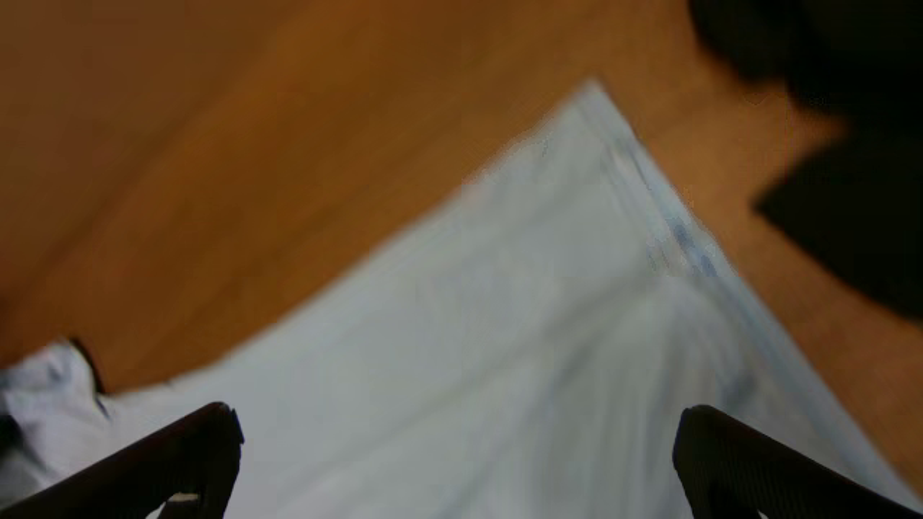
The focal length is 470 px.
**Question:** How far is the fingertip position from the cloth located at (469, 389)? In cm, please.
**Answer:** 19.0 cm

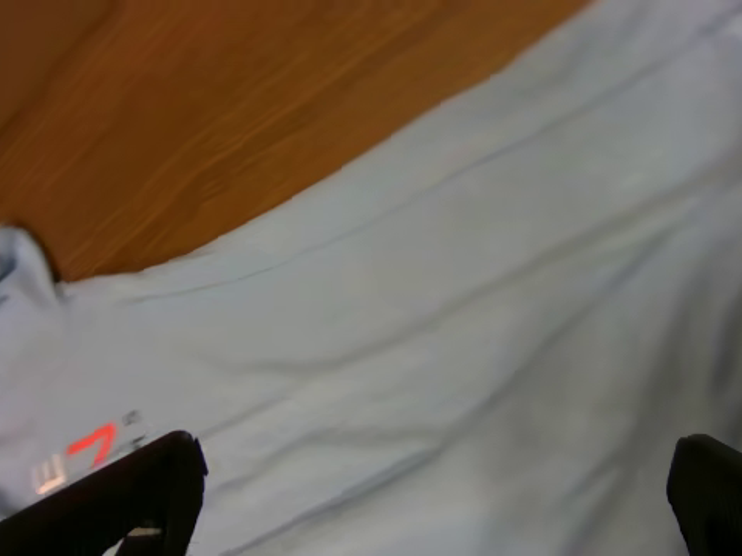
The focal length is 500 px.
**Question:** How far is the fingertip position from the cloth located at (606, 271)? In cm, please.
**Answer:** 16.7 cm

